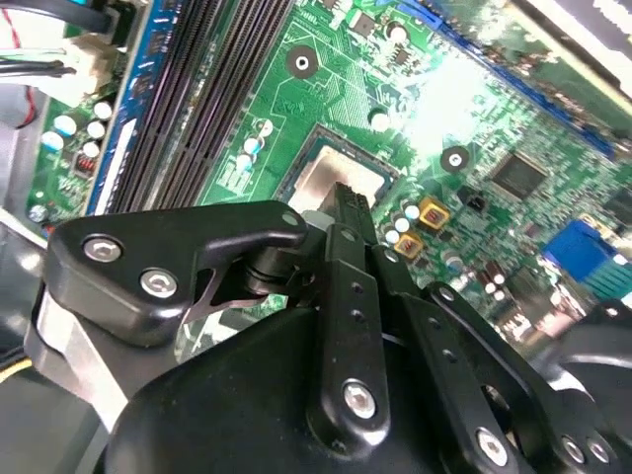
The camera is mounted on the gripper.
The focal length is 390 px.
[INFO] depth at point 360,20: 14.1 cm
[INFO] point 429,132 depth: 16.2 cm
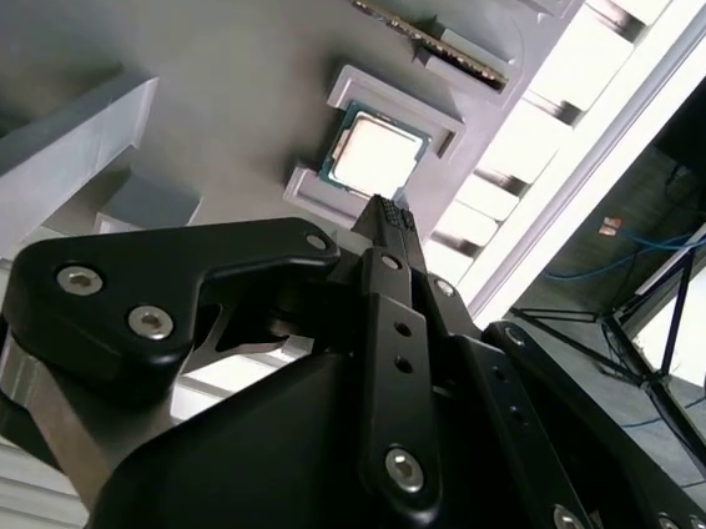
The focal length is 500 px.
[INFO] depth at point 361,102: 20.1 cm
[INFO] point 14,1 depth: 18.8 cm
